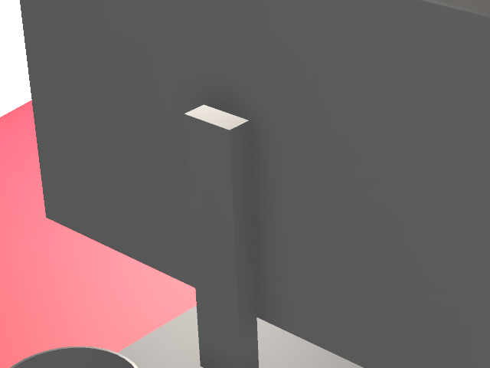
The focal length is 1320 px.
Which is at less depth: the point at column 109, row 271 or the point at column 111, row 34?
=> The point at column 111, row 34
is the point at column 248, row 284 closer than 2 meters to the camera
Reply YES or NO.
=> YES
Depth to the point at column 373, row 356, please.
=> 1.15 meters
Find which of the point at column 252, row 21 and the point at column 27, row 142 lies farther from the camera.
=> The point at column 27, row 142
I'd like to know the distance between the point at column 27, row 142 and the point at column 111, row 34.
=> 0.58 meters
